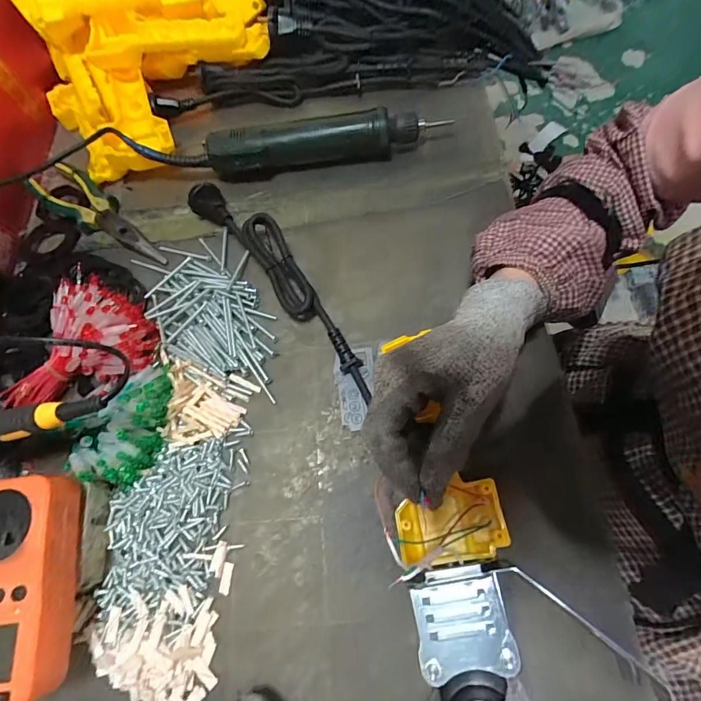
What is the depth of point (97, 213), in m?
0.40
